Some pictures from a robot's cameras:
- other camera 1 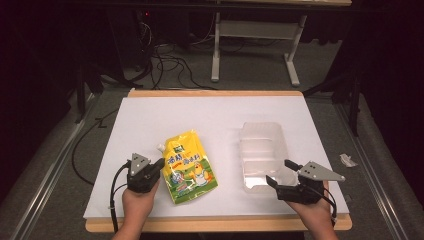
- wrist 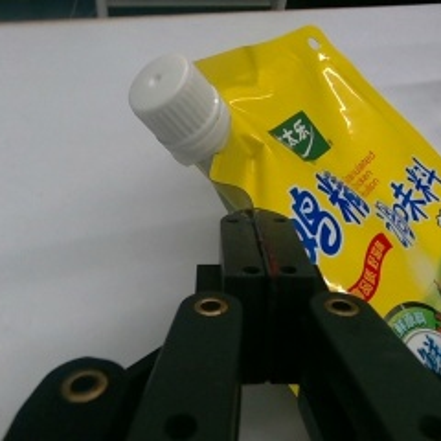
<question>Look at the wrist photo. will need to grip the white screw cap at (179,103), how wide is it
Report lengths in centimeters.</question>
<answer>2.2 cm</answer>
